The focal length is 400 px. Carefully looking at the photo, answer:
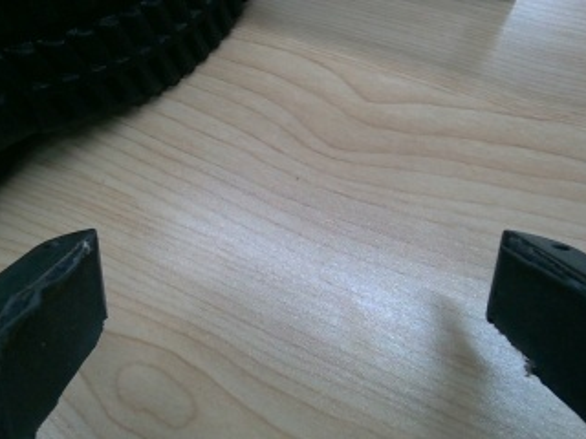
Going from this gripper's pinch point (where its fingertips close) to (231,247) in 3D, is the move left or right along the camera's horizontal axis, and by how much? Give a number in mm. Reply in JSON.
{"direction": "left", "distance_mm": 19}

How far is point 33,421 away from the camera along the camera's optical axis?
5.9cm

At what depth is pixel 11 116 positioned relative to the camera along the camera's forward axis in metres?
0.12

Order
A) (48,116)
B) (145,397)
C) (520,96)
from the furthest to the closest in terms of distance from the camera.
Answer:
(520,96) → (48,116) → (145,397)

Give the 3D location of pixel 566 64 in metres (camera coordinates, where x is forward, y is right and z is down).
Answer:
(0.154, 0.100, -0.057)

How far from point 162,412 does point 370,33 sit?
0.520 ft

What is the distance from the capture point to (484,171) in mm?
135

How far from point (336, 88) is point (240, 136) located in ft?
0.14

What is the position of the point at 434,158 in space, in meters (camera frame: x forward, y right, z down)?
(0.138, 0.047, -0.021)

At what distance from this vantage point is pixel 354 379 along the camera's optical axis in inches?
4.22

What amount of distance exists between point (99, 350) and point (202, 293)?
34 mm

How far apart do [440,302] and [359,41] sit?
11.0cm

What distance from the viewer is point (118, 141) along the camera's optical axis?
0.15m

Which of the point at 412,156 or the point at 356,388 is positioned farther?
the point at 412,156

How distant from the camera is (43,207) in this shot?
5.31 inches

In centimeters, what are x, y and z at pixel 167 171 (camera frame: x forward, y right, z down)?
(14.0, -4.5, -1.7)

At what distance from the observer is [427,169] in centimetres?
13.6

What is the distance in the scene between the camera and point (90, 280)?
77 mm

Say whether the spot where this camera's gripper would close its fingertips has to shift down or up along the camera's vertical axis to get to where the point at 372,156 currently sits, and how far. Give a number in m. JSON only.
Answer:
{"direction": "up", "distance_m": 0.028}

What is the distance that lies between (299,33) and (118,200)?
0.10 m

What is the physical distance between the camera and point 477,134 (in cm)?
14.2

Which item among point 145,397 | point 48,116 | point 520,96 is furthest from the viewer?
point 520,96

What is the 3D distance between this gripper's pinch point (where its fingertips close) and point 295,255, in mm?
12

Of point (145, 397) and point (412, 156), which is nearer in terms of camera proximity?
point (145, 397)

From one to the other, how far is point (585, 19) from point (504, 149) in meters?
0.07

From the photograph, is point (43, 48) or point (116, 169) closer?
point (43, 48)

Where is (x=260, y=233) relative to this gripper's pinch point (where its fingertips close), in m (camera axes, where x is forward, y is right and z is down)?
(0.015, -0.010, -0.002)
